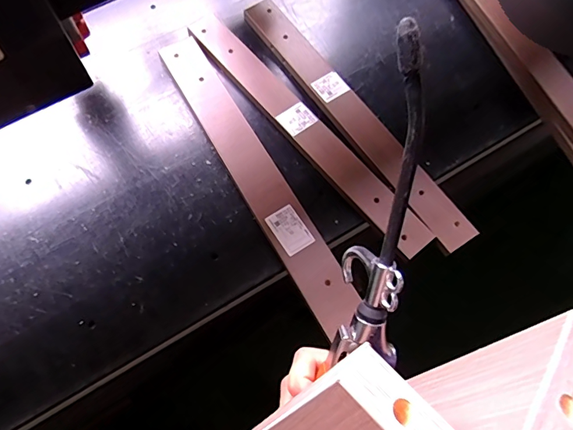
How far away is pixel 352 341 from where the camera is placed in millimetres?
272

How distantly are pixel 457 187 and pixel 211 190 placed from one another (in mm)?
1518

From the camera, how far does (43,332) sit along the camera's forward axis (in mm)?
497

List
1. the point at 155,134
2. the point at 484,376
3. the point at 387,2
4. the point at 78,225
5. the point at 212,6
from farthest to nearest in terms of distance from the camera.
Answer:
the point at 387,2 > the point at 212,6 > the point at 155,134 > the point at 78,225 > the point at 484,376

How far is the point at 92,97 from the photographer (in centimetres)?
63.2

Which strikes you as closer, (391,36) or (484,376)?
(484,376)

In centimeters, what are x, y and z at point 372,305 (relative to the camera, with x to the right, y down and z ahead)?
(5.2, 5.5, 26.3)

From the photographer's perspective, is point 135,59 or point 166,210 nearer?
point 166,210

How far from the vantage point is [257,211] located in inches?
22.17

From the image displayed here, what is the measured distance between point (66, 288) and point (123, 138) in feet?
0.756

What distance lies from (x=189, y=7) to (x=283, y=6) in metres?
0.161

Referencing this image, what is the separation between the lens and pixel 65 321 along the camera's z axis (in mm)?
506

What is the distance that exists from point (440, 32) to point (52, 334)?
76.0 cm

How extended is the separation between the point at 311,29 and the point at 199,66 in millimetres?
206

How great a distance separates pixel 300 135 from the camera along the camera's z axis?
0.610 m

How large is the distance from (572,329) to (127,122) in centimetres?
60.6

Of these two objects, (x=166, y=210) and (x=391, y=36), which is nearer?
(x=166, y=210)

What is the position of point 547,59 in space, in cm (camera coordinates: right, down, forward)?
(39.0, -23.4, 67.3)

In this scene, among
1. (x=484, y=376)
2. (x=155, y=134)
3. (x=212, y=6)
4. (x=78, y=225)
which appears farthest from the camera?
(x=212, y=6)

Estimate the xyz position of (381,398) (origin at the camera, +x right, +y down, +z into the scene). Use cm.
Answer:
(2.8, 5.4, 12.8)

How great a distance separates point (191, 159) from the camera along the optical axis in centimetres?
60.7

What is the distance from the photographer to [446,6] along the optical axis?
77.0cm

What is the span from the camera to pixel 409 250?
0.561m
